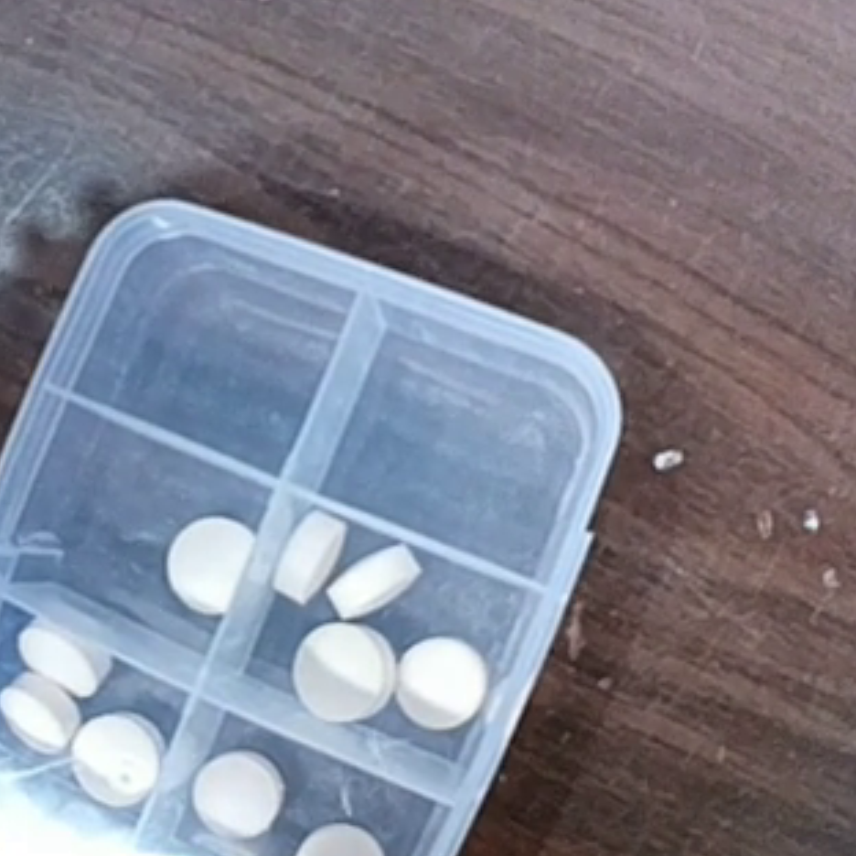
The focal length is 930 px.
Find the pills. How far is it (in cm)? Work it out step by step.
Position in the image: (347, 670)
Opposite edges: (294, 673), (393, 673)
Size in the image = 393 - 294 = 99 px
Actual size ~ 1.1 cm
Depth = focal length * actual size / size in the image = 930 * 1.1 / 99 = 10.3 cm
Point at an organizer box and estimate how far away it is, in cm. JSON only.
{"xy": [470, 423], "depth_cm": 10.8}
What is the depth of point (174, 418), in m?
0.116
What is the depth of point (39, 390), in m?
0.110
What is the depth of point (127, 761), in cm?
10.7
